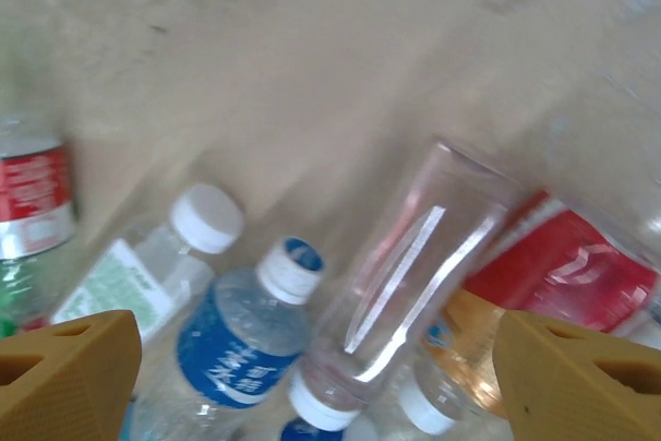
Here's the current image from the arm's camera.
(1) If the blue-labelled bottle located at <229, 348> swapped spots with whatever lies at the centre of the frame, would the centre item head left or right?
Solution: left
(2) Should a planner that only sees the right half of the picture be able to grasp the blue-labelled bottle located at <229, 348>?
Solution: no
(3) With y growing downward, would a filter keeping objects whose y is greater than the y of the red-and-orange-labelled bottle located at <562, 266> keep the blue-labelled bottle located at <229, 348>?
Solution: yes
